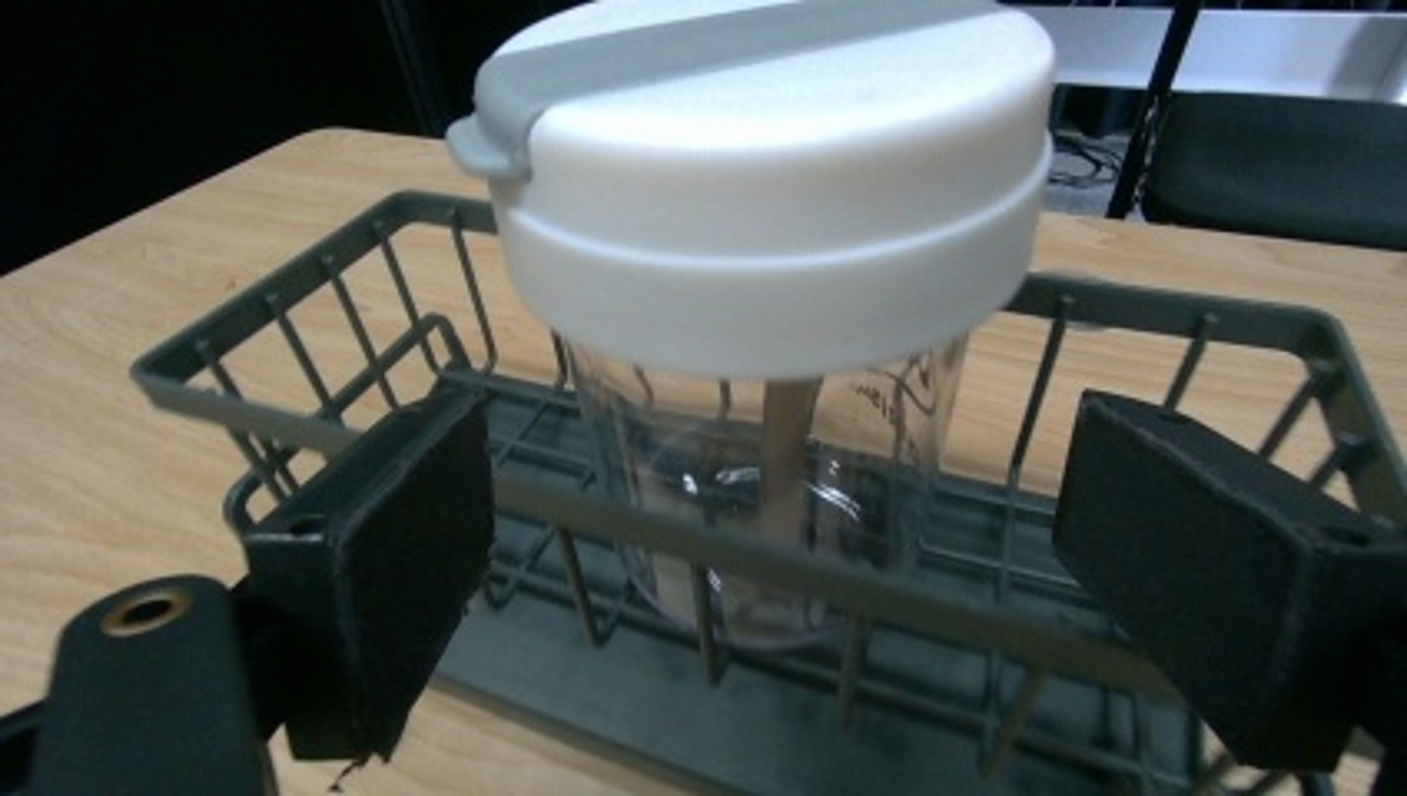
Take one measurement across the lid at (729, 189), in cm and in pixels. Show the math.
Physical size ≈ 7.0 cm
Endpoints: (492, 189), (1040, 189)
Size in pixels = 1040 − 492 = 548 px
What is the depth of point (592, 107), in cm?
8.4
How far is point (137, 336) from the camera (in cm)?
35.2
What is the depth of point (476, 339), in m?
0.330
